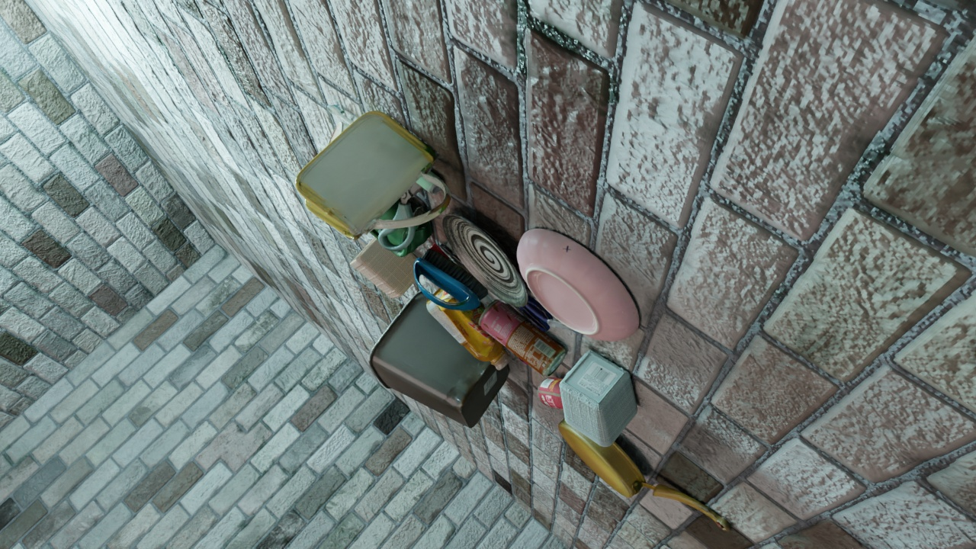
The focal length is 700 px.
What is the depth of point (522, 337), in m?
1.127
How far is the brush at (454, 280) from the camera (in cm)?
115.6
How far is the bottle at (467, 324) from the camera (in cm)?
131.2
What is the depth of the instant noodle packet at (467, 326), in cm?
122.6
